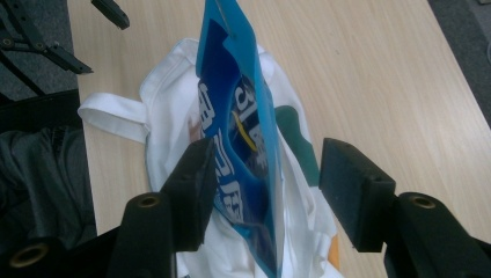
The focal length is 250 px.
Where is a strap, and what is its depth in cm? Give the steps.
Position in the image: (115, 112)
Endpoints: (83, 103), (145, 124)
Size in the image = √((145 − 83)² + (124 − 103)²) = 65 px
Physical size ≈ 7.4 cm
Depth = focal length × physical size ÷ size in the image = 250 × 7.4 ÷ 65 = 28.5 cm
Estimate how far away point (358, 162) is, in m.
0.079
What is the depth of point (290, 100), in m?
0.323
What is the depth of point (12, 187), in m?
0.353
